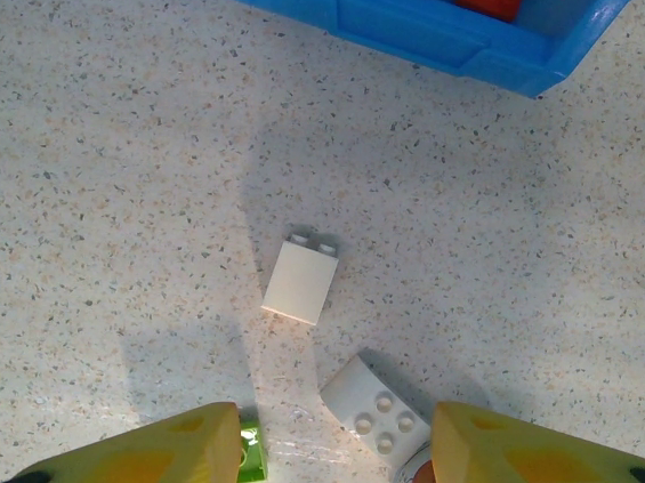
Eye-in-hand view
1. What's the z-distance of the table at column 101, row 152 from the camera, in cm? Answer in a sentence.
The camera is separated from the table at column 101, row 152 by 25.1cm.
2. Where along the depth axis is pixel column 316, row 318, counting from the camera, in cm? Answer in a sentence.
The image puts pixel column 316, row 318 at a depth of 23.9cm.
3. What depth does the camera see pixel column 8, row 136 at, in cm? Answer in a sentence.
The estimated depth of pixel column 8, row 136 from the camera is 24.9cm.
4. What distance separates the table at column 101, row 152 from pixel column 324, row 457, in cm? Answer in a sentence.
The segment joining the table at column 101, row 152 and pixel column 324, row 457 has a length of 21.5cm.
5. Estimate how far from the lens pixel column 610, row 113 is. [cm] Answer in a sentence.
The camera sees pixel column 610, row 113 at a depth of 26.0cm.
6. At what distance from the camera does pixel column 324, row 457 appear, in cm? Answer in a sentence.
From the lens, pixel column 324, row 457 is about 25.5cm away.
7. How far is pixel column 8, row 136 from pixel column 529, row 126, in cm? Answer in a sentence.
Measured in 3D, the distance from pixel column 8, row 136 to pixel column 529, row 126 is 29.3cm.
